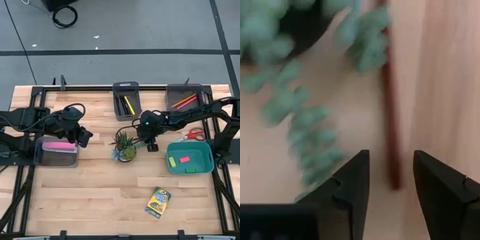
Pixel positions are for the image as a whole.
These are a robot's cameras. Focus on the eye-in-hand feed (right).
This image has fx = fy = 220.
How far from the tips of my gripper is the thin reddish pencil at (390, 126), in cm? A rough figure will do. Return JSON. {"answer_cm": 2}
